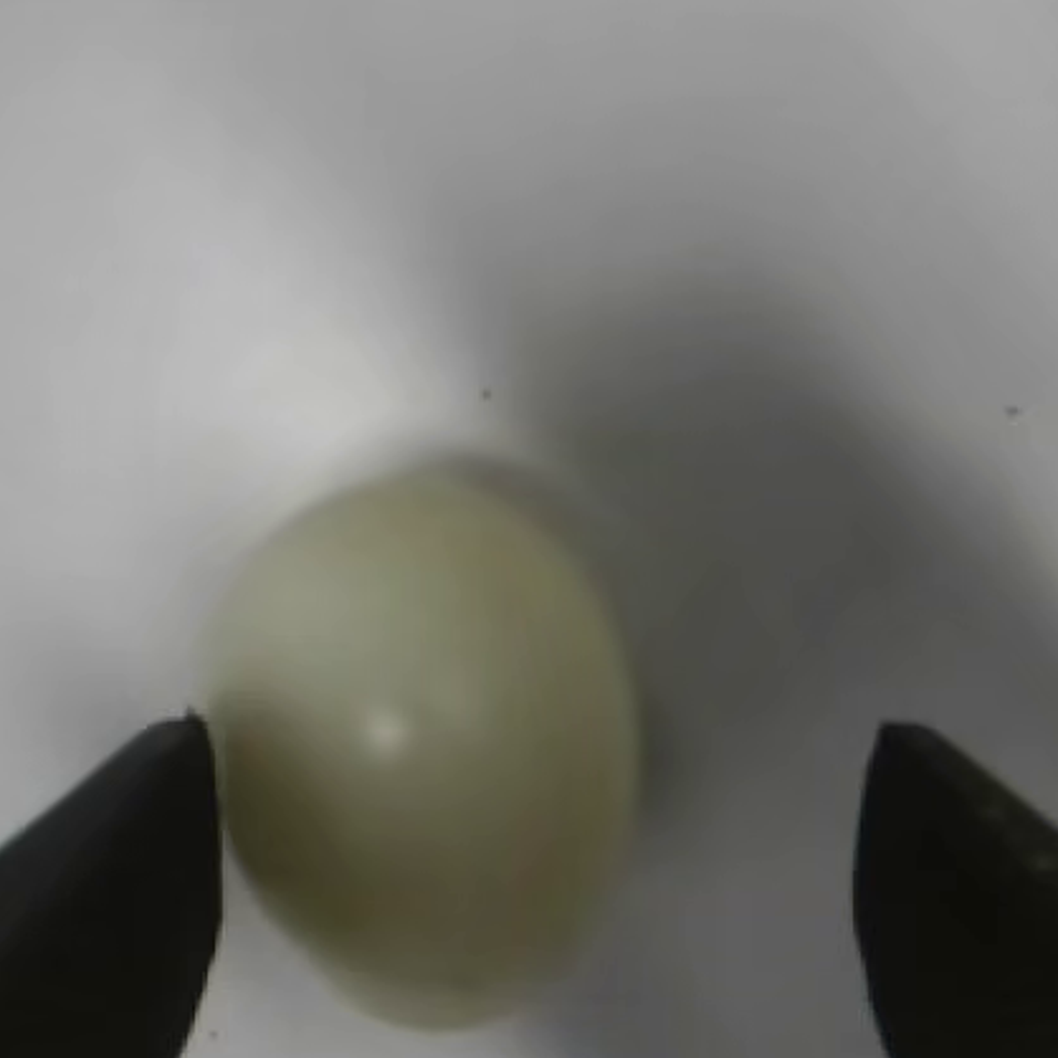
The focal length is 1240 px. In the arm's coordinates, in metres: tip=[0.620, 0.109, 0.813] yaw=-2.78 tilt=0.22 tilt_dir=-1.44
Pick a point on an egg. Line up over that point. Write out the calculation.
Egg: at (423, 745)
Spot straight below the gripper: (530, 784)
Gap right in the picture ≈ -0.011 m
Gap up in the picture ≈ 0.004 m
Picture right, in the arm's axes = (cos(yaw), sin(yaw)) = (cos(-2.78), sin(-2.78)) = (-0.935, -0.354)
Picture up, in the arm's axes = (-sin(yaw), cos(yaw)) = (0.354, -0.935)
Move = gap right × picture right + gap up × picture up = -0.011 × (-0.935, -0.354) + 0.004 × (0.354, -0.935) = (0.012, 0.000) m
Goal = tip + move = (0.620, 0.109) + (0.012, 0.000) = (0.632, 0.109) m
Length of the move = √(0.012² + 0.000²) = 0.012 m
Already lined up (within 0.02 m)? 0.012 < 0.02, so yes
